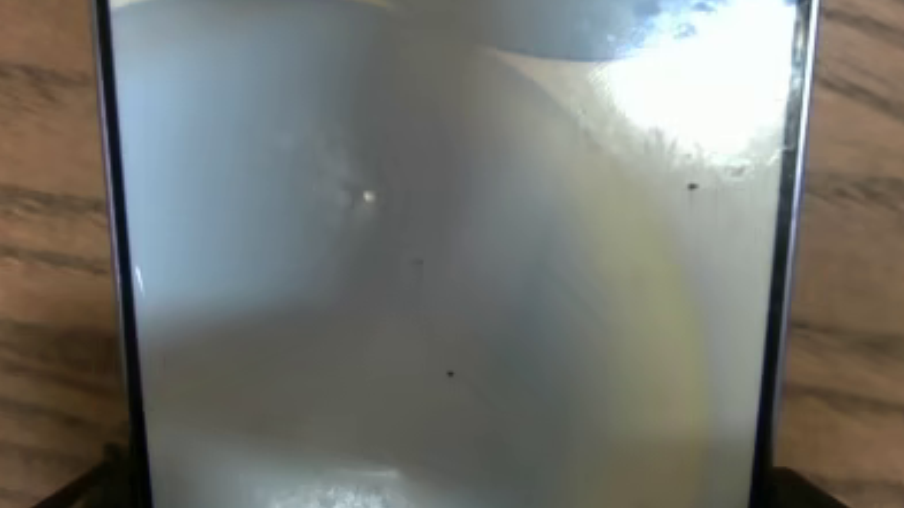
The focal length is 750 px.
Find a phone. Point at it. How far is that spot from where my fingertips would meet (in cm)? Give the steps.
Where the fingertips would meet: pixel (454, 502), depth: about 9.5 cm
Phone: pixel (456, 31), depth: about 7.6 cm
Ahead = object depth - fingertip depth = 7.6 - 9.5 = -1.9 cm
Right of the fingertips: about 0.0 cm
Down from the fingertips: about -5.5 cm
Total distance = sqrt(ahead^2 + right^2 + down^2) = sqrt((-1.9)^2 + 0.0^2 + (-5.5)^2) = 5.8 cm
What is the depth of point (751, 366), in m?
0.083
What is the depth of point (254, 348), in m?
0.083
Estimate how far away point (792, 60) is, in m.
0.077
